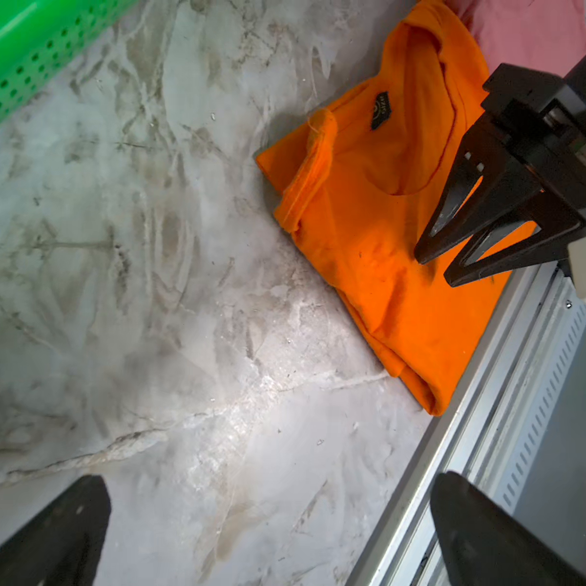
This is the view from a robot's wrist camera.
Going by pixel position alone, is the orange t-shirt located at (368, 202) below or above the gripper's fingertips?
above
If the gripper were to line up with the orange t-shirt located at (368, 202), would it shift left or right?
right
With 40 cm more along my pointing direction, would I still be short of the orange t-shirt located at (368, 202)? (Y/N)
N
